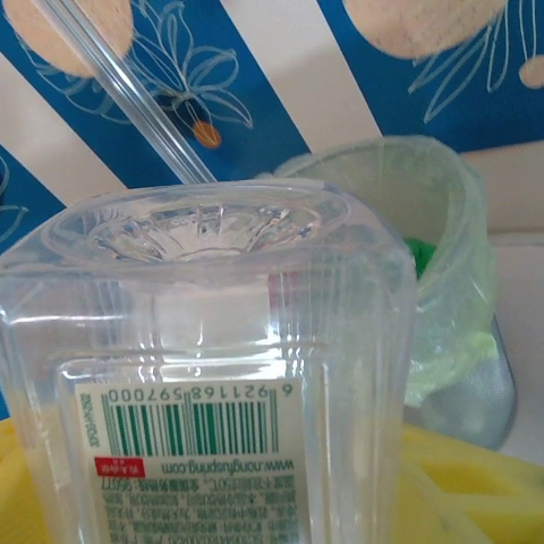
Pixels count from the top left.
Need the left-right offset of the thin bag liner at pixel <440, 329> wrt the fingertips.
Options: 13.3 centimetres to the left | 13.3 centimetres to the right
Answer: 13.3 centimetres to the right
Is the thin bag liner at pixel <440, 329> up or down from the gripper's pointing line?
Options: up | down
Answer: down
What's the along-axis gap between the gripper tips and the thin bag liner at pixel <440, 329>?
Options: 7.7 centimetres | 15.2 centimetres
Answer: 15.2 centimetres
